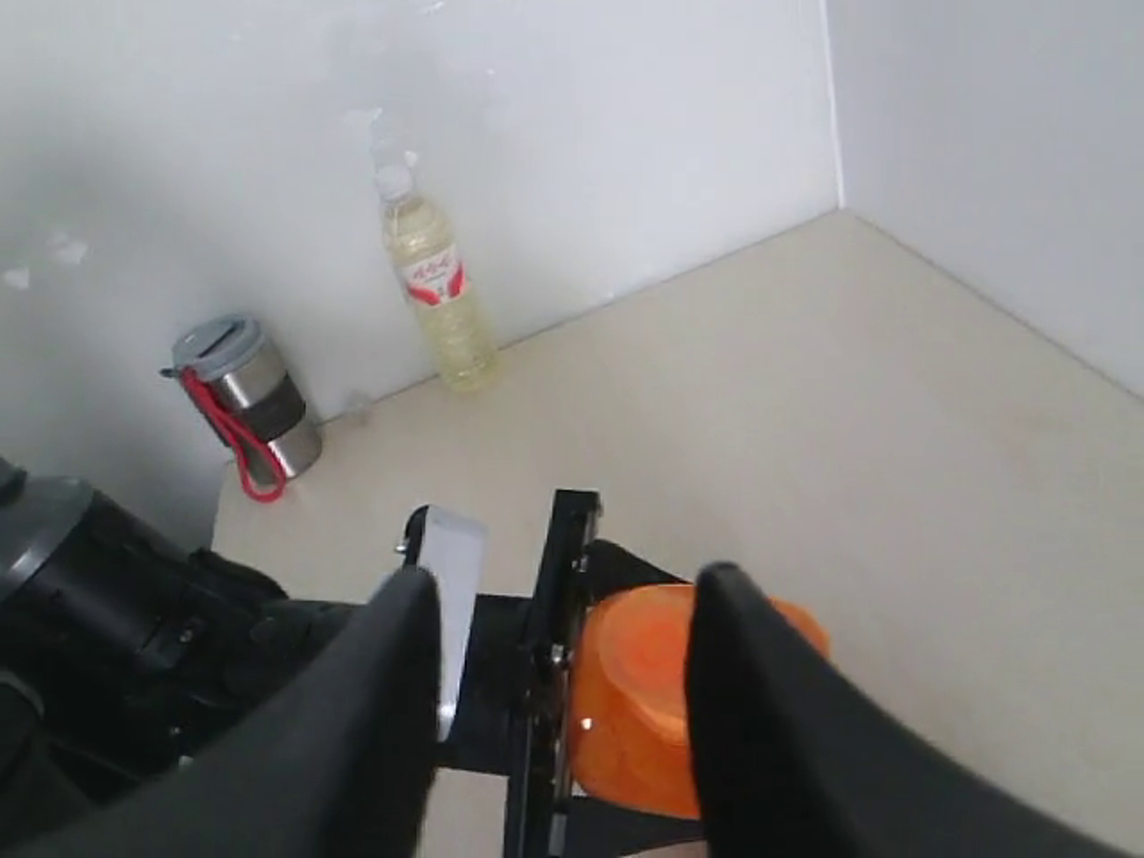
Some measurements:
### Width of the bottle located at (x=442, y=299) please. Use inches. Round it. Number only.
2

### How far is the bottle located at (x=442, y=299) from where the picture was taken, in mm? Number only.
822

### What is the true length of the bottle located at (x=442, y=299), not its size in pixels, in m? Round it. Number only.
0.23

